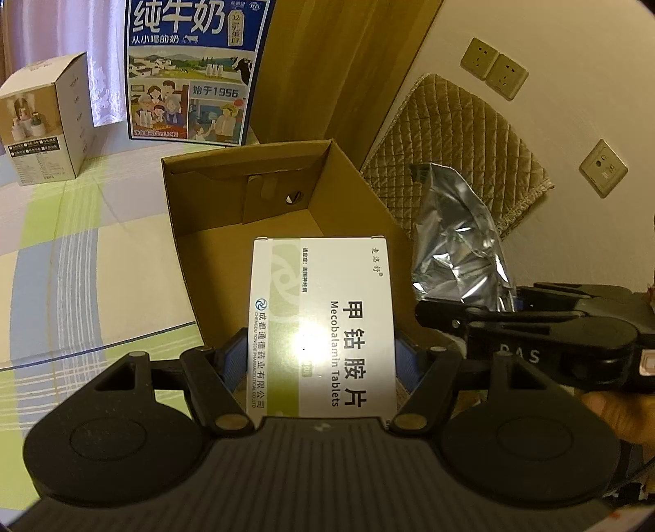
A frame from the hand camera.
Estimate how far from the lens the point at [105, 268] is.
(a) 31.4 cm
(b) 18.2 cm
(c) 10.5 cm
a
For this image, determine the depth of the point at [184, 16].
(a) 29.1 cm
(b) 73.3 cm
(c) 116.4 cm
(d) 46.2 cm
a
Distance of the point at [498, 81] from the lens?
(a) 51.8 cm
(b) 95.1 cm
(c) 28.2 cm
a
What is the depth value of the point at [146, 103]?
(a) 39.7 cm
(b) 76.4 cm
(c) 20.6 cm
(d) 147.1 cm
a
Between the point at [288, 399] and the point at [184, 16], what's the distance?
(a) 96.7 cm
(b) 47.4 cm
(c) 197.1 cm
b
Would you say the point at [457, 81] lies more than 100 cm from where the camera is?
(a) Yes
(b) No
b
